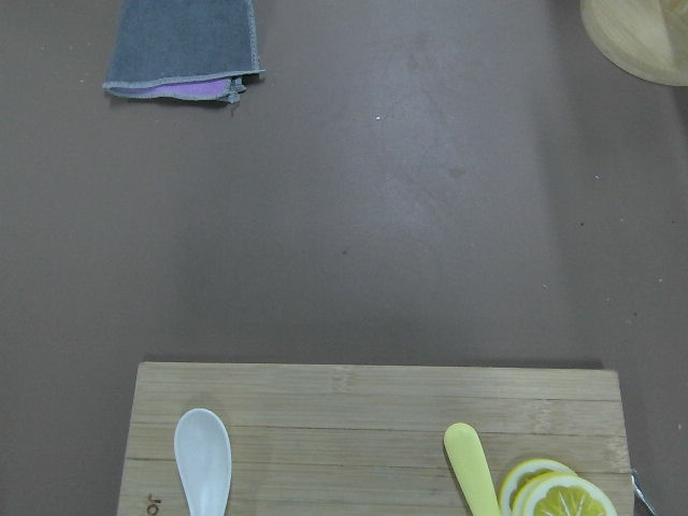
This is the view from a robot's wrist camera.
Along the viewing direction, how far away is the surface at (456, 202)? Tell me briefly.
Answer:
About 39.5 cm.
Not the pixel distance, the real one: how far is the surface at (657, 267) from the surface at (100, 479)? Tell me briefly.
Answer:
Estimated: 43.0 cm.
Depth of the surface at (657, 267) from the viewer? Tell me briefly.
Answer:
Somewhere near 37.2 cm.
How far is the surface at (436, 112) to the surface at (15, 323)? Tell me briefly.
Answer:
My estimate is 37.4 cm.
Which has the larger depth value, the surface at (436, 112) or the surface at (642, 310)? Tell me briefly.
Answer:
The surface at (436, 112) lies farther out.
distance camera the surface at (15, 323)
Tell me briefly.
Answer:
It's roughly 37.8 cm from the lens.
